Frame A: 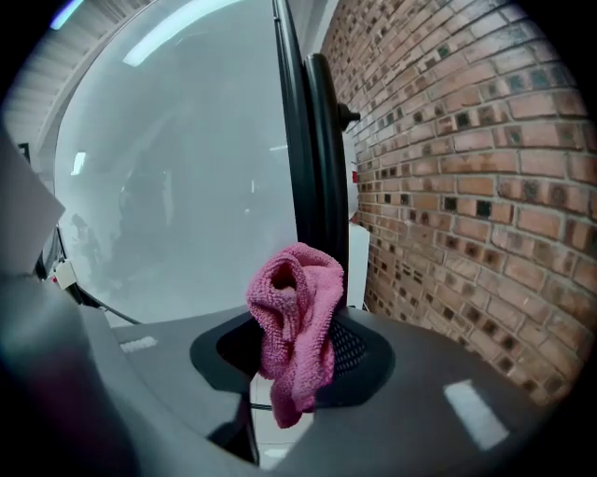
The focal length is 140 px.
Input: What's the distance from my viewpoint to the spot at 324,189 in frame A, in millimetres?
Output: 112 mm or so.
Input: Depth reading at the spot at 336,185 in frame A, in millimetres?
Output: The camera is 110 mm from the spot at 336,185 in frame A.
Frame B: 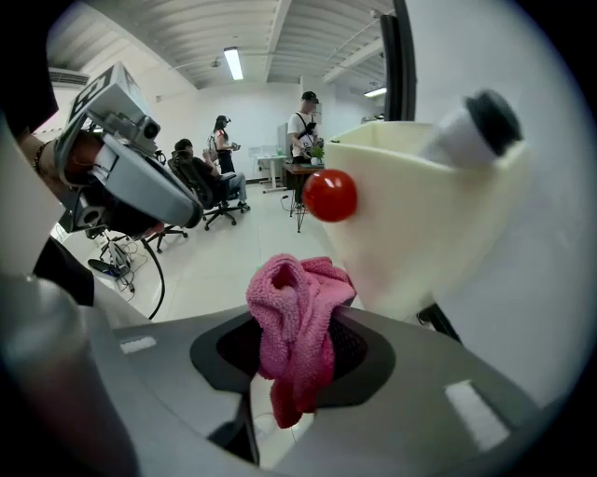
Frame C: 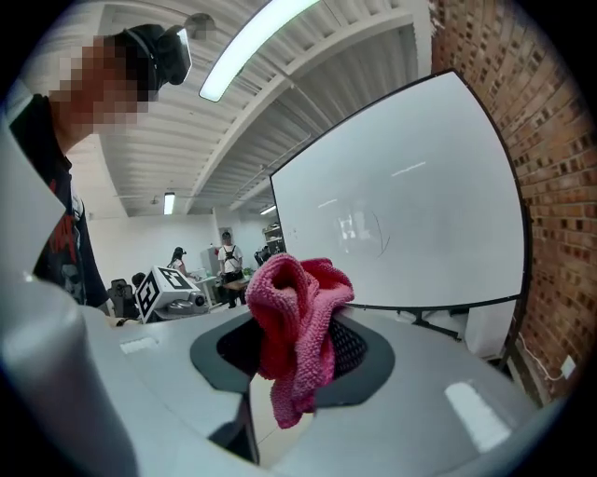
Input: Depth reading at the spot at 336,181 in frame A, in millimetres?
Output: Its depth is about 109 mm.
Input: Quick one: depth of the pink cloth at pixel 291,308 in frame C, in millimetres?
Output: It's 71 mm away.
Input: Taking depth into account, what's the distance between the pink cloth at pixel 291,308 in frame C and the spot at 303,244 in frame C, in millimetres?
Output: Roughly 761 mm in a straight line.
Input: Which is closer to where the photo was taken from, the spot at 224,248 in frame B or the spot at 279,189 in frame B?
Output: the spot at 224,248 in frame B
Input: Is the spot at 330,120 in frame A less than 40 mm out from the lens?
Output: No
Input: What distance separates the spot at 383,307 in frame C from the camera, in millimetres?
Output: Close to 530 mm.
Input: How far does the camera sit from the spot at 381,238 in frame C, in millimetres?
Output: Close to 525 mm.
